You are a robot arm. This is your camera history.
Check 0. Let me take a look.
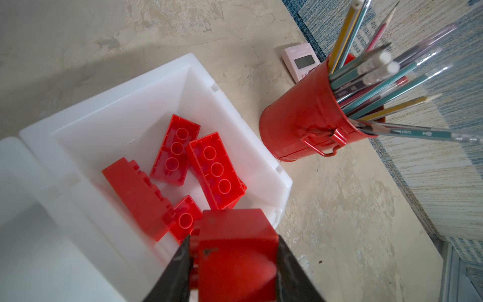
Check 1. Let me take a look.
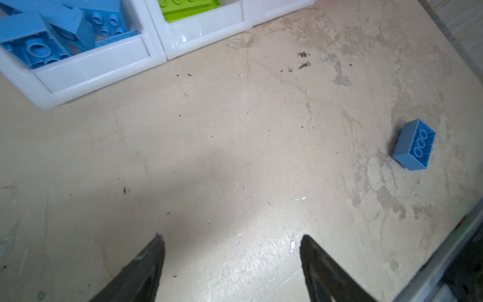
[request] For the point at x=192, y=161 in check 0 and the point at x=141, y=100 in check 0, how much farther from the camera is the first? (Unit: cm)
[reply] 3.1 cm
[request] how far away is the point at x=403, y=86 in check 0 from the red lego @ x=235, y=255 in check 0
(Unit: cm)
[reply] 23.1 cm
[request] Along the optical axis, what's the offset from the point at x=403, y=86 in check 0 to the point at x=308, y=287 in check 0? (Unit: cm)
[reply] -11.6 cm
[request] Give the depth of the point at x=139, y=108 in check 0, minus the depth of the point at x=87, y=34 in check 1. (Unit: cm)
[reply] -3.2 cm
